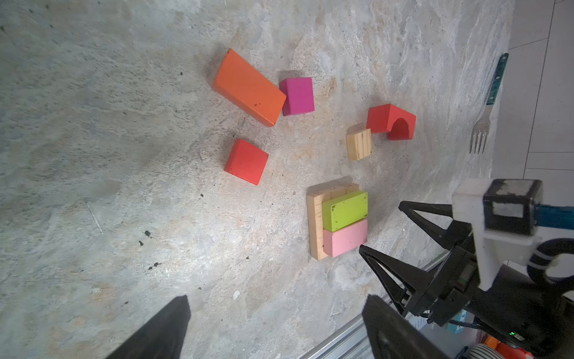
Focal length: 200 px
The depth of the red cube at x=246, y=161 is 0.177 meters.
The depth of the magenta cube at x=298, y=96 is 0.192 meters.
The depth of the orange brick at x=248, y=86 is 0.167 meters.
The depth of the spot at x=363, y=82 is 0.252 meters.
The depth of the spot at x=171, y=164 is 0.162 meters.
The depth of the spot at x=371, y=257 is 0.246 meters.
